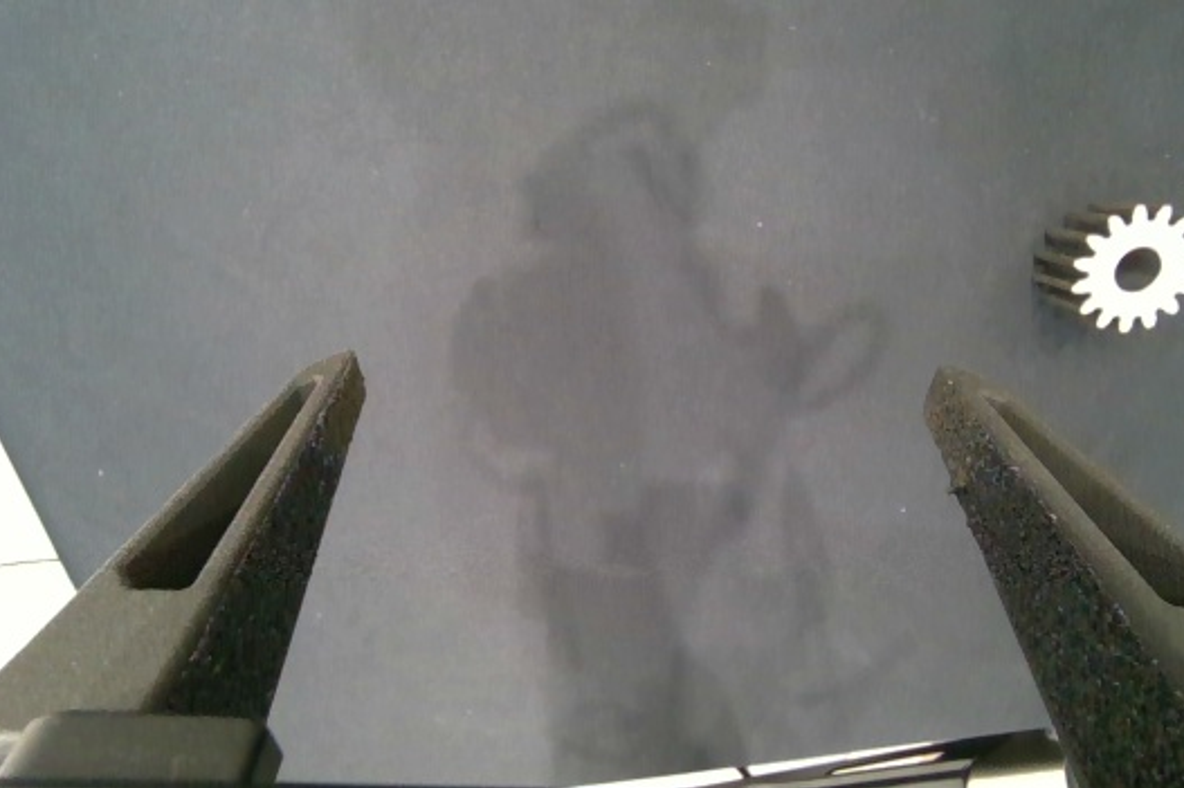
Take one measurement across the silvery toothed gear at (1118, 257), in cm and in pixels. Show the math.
Real size ≈ 4.2 cm
Edges: (1118, 205), (1118, 331)
Size in pixels = 331 − 205 = 126 px
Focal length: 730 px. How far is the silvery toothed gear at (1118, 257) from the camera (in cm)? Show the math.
Distance from the camera = focal length × real size ÷ size in pixels = 730 × 4.2 ÷ 126 = 24.3 cm
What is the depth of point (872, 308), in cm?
27.5
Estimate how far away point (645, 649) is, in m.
0.33
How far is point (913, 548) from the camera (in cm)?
30.8
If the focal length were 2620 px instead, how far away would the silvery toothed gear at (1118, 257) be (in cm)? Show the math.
Distance from the camera = focal length × real size ÷ size in pixels = 2620 × 4.2 ÷ 126 = 87.3 cm
